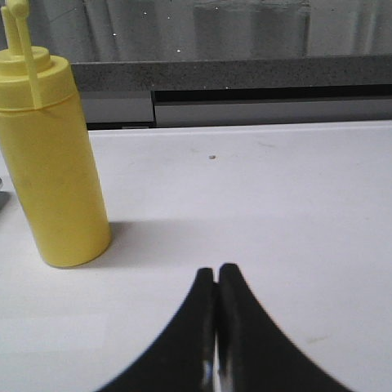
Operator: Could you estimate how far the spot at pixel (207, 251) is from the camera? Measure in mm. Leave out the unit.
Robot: 357
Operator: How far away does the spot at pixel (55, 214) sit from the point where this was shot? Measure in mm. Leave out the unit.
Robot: 319
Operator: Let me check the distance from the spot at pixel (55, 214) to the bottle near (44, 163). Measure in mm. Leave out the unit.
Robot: 46
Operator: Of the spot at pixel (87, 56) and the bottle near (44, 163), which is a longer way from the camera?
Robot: spot at pixel (87, 56)
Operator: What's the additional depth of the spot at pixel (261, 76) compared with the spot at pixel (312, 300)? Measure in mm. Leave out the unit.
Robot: 220
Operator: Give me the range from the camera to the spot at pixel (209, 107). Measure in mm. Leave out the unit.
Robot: 570
